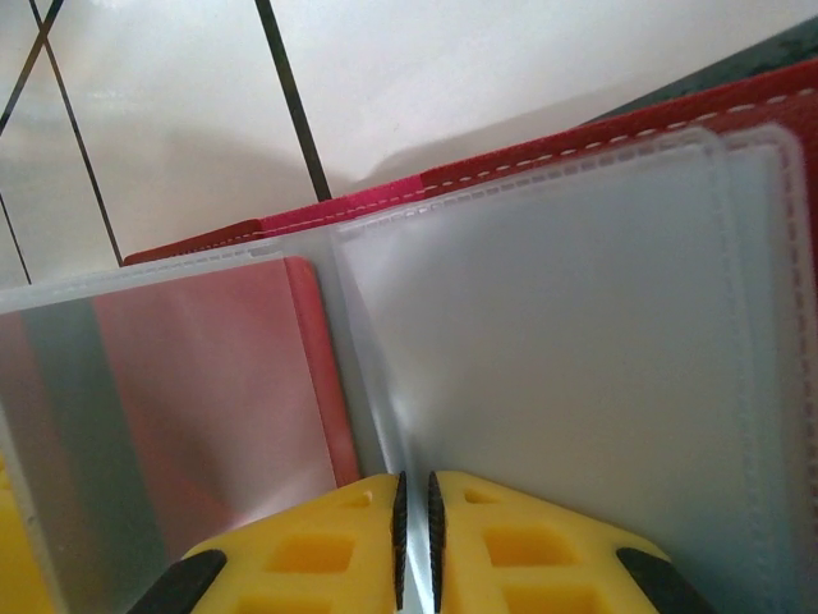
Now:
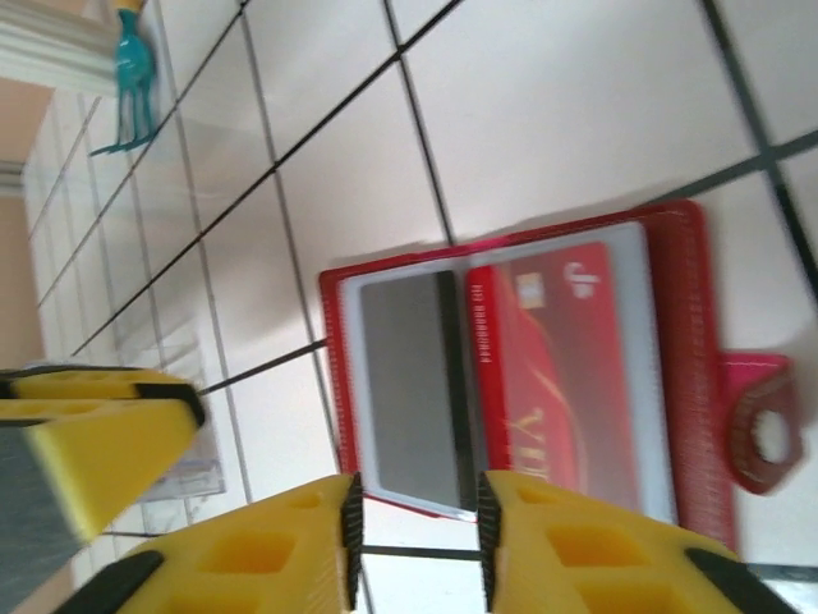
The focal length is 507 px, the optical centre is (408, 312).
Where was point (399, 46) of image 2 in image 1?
out of view
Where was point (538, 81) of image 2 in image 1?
out of view
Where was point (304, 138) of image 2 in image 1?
out of view
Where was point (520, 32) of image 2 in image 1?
out of view
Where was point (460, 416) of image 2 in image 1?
hidden
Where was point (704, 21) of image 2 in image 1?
out of view
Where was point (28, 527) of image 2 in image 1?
out of view
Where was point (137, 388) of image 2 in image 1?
moved
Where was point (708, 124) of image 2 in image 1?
out of view
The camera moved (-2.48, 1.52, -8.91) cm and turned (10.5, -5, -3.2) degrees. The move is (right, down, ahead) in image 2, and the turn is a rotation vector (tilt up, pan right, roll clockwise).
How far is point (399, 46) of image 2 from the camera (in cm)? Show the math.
Same point in image 1: out of view, so can't triangulate
Depth: about 20.5 cm
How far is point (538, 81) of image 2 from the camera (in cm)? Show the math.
Same point in image 1: out of view, so can't triangulate
Depth: about 16.4 cm
